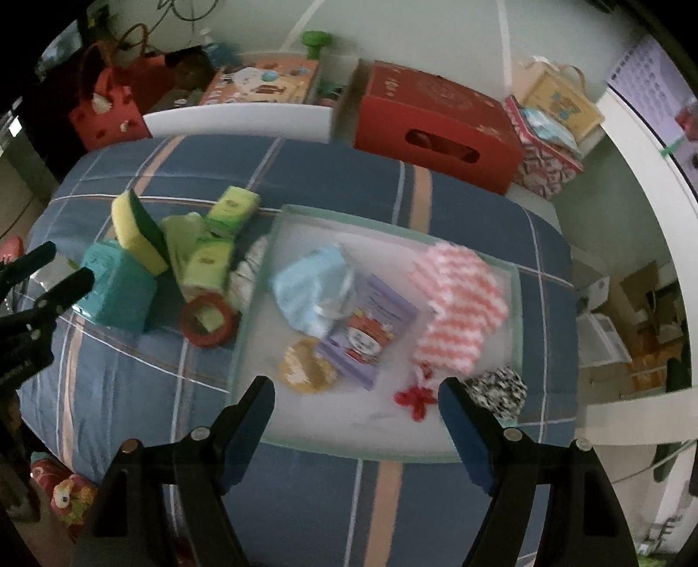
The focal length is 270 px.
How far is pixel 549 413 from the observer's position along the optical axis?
0.27 metres

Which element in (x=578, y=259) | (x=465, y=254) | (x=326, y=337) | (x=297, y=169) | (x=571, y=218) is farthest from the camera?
(x=578, y=259)

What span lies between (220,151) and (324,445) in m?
0.43

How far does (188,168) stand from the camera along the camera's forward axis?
31.3cm

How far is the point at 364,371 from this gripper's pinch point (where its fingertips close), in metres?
0.11

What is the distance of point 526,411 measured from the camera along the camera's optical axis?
0.26m

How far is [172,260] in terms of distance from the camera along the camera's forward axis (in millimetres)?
255

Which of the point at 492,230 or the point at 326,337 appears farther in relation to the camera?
the point at 492,230

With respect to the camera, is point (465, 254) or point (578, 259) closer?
point (465, 254)

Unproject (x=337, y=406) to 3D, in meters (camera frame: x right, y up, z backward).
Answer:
(-0.016, -0.095, -0.245)

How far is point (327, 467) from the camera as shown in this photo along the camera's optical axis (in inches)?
9.02

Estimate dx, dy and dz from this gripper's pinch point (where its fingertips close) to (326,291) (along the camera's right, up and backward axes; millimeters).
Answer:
(-26, 51, -111)

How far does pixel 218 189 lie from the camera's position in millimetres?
307

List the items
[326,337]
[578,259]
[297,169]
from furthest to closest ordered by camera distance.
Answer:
1. [578,259]
2. [297,169]
3. [326,337]

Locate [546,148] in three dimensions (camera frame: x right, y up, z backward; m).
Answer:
(0.414, 0.341, -0.387)

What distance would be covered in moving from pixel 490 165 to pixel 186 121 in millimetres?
593

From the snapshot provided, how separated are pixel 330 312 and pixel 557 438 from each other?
1.151 feet

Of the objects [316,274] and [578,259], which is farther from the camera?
[578,259]

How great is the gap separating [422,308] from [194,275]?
9.60 inches

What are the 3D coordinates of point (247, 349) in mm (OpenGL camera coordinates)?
(-101, -40, -240)

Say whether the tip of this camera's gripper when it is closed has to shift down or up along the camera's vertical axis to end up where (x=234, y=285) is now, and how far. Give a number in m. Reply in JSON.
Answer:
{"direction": "up", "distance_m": 0.059}

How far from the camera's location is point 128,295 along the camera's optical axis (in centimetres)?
20.0

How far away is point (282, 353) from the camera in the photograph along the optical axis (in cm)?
24.8

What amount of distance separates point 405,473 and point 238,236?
0.32 m

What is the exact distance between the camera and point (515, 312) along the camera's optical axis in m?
0.28

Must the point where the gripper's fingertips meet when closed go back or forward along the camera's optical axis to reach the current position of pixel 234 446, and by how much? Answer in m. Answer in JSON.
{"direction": "back", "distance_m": 0.059}

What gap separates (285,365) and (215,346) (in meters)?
0.08
